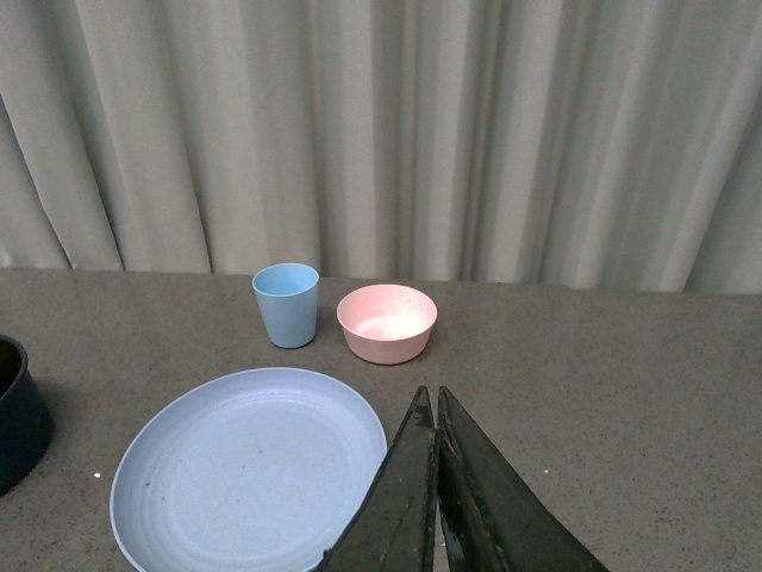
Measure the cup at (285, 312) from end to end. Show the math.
Real size ≈ 10.4 cm
Edges: (285, 263), (285, 347)
Apparent size = 347 - 263 = 84 px
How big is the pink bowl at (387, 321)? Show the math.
Real size ≈ 11.1 cm
Edges: (341, 324), (432, 324)
Apparent size = 432 - 341 = 91 px
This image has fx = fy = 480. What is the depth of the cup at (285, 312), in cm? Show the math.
Depth = focal length * real size / apparent size = 480 * 10.4 / 84 = 59.4 cm
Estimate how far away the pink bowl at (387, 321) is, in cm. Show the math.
Depth = focal length * real size / apparent size = 480 * 11.1 / 91 = 58.5 cm
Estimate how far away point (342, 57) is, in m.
0.582
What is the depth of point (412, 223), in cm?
71.3
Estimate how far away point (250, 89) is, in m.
0.585
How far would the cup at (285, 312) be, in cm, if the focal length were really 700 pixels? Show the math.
Depth = focal length * real size / apparent size = 700 * 10.4 / 84 = 86.7 cm
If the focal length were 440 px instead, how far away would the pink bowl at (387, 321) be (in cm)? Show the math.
Depth = focal length * real size / apparent size = 440 * 11.1 / 91 = 53.7 cm
